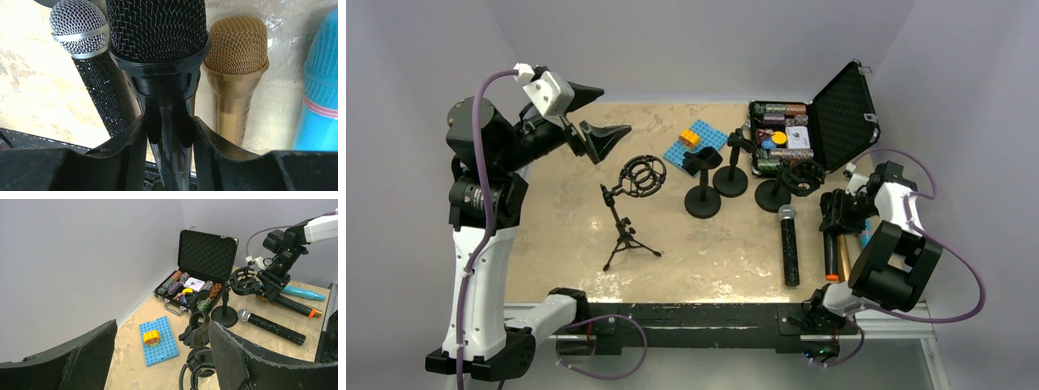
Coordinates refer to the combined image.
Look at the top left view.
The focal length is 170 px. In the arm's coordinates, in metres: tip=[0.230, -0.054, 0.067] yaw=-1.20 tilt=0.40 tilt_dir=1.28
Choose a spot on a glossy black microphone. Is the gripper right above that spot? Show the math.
Glossy black microphone: at (159, 28)
Where the gripper would land: (188, 90)
Offset right in the image ≈ 0.006 m (measured parallel to the ground, though from here the point appears left of the landing spot)
Offset up in the image ≈ 0.087 m
Image right, in the arm's axes = (cos(yaw), sin(yaw)) = (cos(-1.20), sin(-1.20)) = (0.362, -0.932)
Image up, in the arm's axes = (-sin(yaw), cos(yaw)) = (0.932, 0.362)
Move = offset right × image right + offset up × image up = 0.006 × (0.362, -0.932) + 0.087 × (0.932, 0.362) = (0.083, 0.026) m
Goal = tip + move = (0.230, -0.054) + (0.083, 0.026) = (0.313, -0.028) m
Distance to move = √(0.083² + 0.026²) = 0.087 m
Lined up (within 0.02 m)? 0.087 ≥ 0.02, so no
